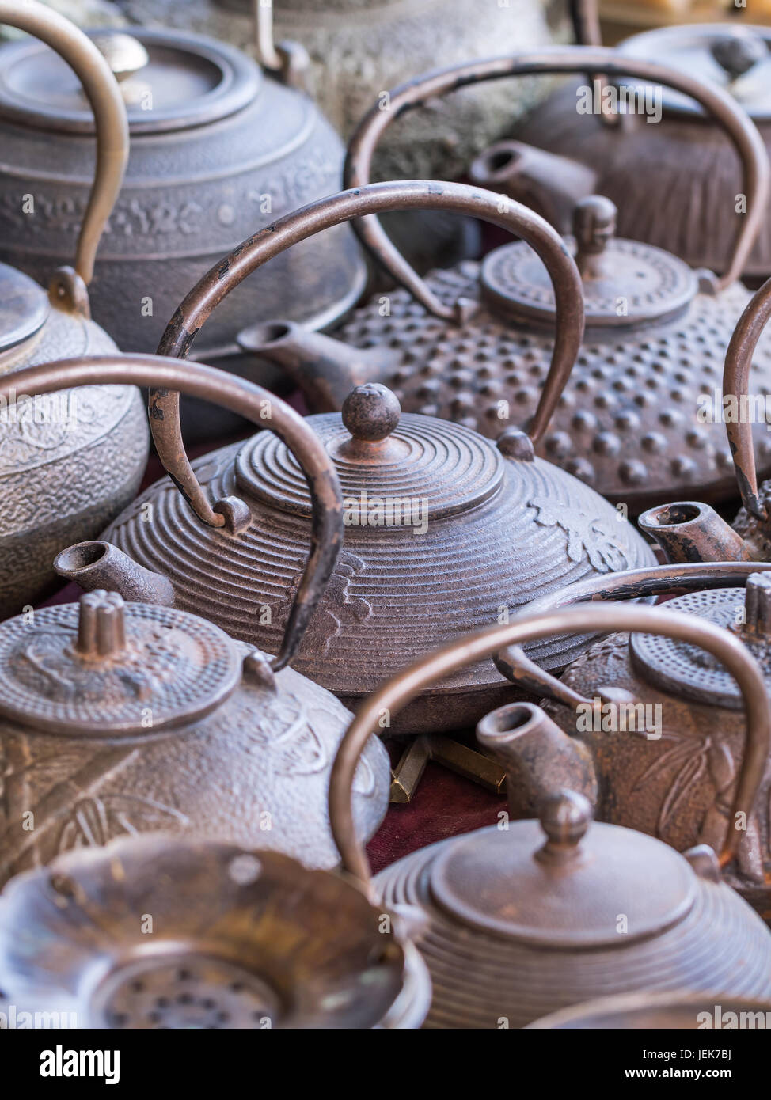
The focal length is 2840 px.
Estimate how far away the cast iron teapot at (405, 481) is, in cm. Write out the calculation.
Endpoints: (168, 327), (653, 560)
True span ≈ 17.8 cm
Span in the image = √((653 - 168)² + (560 - 327)²) = 538 px
Distance = focal length · true span / span in the image = 2840 · 17.8 / 538 = 94.0 cm
